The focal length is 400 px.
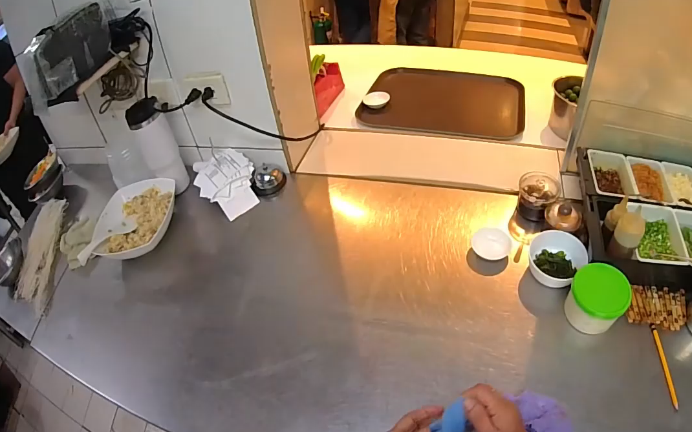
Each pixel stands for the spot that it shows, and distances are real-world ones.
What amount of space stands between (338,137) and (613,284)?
0.705 metres

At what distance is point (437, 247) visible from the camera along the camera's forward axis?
70.4 cm

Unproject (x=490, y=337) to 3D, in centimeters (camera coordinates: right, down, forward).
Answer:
(22.1, 19.4, 57.3)

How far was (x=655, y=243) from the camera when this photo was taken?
560 mm

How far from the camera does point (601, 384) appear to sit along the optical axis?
468 millimetres

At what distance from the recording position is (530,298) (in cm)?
60.5

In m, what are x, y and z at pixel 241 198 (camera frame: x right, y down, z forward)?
(-0.231, -0.038, 0.850)

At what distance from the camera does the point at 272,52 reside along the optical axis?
0.725 metres

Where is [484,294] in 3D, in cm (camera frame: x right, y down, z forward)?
(22.8, 13.2, 62.6)

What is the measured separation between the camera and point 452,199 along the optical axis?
77.4 cm

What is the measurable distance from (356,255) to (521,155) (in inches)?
17.96

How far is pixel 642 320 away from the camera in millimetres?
514

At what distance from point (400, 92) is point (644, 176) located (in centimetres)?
70.5

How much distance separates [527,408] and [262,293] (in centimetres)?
47.9

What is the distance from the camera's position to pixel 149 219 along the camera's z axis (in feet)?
2.733

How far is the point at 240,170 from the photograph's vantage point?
86.9 centimetres
